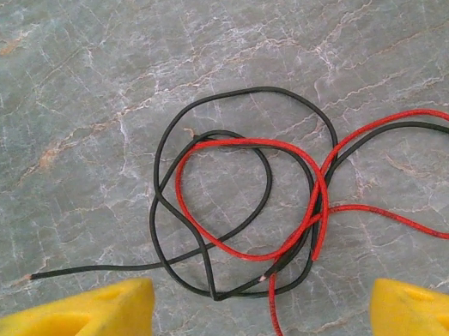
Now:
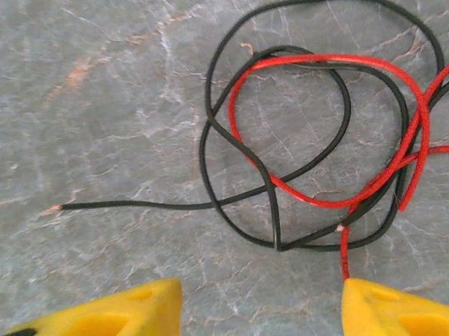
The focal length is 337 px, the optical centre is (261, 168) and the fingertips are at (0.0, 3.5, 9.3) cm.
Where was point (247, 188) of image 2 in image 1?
[193, 247]
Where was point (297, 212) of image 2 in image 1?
[234, 265]
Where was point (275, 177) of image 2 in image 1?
[213, 237]
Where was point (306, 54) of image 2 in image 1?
[234, 137]
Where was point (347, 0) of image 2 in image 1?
[265, 92]
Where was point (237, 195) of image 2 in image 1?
[184, 254]
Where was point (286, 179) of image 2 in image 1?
[224, 238]
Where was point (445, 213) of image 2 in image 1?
[351, 259]
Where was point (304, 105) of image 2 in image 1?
[236, 176]
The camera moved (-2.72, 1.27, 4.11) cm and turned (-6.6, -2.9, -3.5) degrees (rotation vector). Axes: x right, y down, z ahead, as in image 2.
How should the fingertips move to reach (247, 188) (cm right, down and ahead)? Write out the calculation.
Same point in image 1: (193, 247)
Lens distortion: small
Without the rotation = (193, 247) rotated by (6.6, 2.9, 3.5) degrees = (208, 203)
Parallax in x = 208 − 247 = -39 px
Pixels from centre = 208 − 261 = -53 px
Depth = (focal length × move right − pixels from centre × move ahead) ÷ parallax = (337 × (-2.72) − (-53) × 4.11) ÷ (-39) = (-916.64 − (-217.83)) ÷ (-39) = -698.81 ÷ (-39) = 17.9 cm
Right of the camera = (x − centre x) × depth ÷ focal length = (247 − 261) × 17.9 ÷ 337 = -0.7 cm
Down from the camera = (y − centre y) × depth ÷ focal length = (188 − 168) × 17.9 ÷ 337 = 1.1 cm
From the fingertips = (right, down, depth) − fingertips = (-0.7, 1.1, 17.9) − (0.0, 3.5, 9.3) = (-0.7, -2.4, 8.6) cm
Between the fingers? no
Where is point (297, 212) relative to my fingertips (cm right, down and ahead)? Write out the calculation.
Same point in image 1: (234, 265)
Lens distortion: small
Without the rotation = (234, 265) rotated by (6.6, 2.9, 3.5) degrees = (247, 223)
Parallax in x = 247 − 297 = -50 px
Pixels from centre = 247 − 261 = -14 px
Depth = (focal length × move right − pixels from centre × move ahead) ÷ parallax = (337 × (-2.72) − (-14) × 4.11) ÷ (-50) = (-916.64 − (-57.54)) ÷ (-50) = -859.1 ÷ (-50) = 17.2 cm
Right of the camera = (x − centre x) × depth ÷ focal length = (297 − 261) × 17.2 ÷ 337 = 1.8 cm
Down from the camera = (y − centre y) × depth ÷ focal length = (212 − 168) × 17.2 ÷ 337 = 2.2 cm
From the fingertips = (right, down, depth) − fingertips = (1.8, 2.2, 17.2) − (0.0, 3.5, 9.3) = (1.8, -1.3, 7.9) cm
Between the fingers? no
